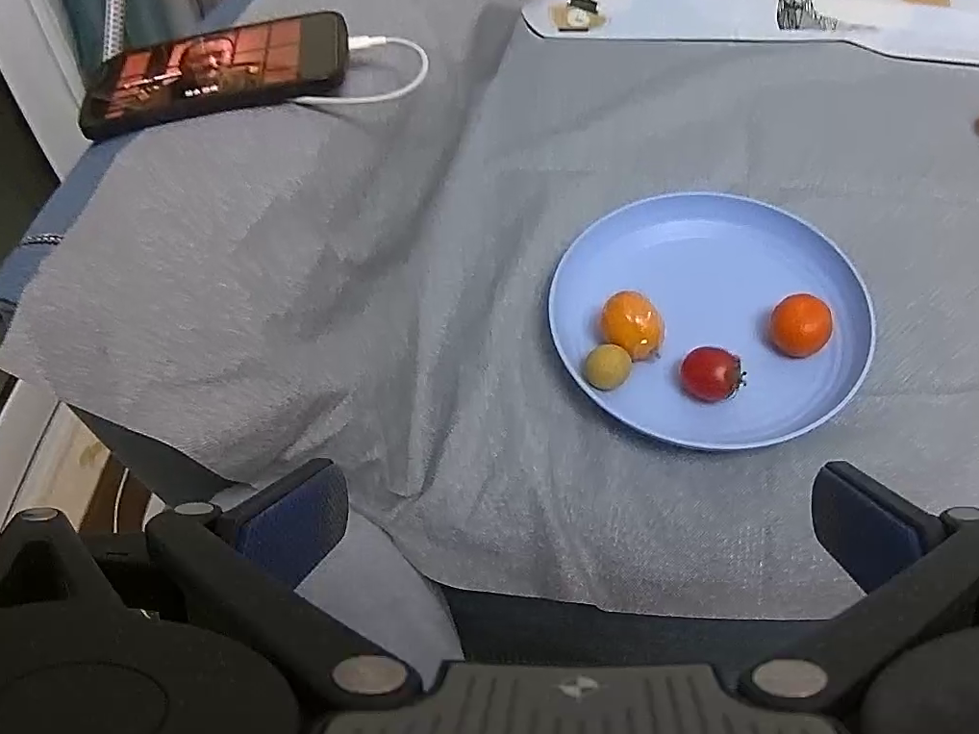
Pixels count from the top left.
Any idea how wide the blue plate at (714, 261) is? 19.3 cm
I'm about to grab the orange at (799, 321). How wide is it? 3.8 cm
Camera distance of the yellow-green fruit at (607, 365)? 38.8 cm
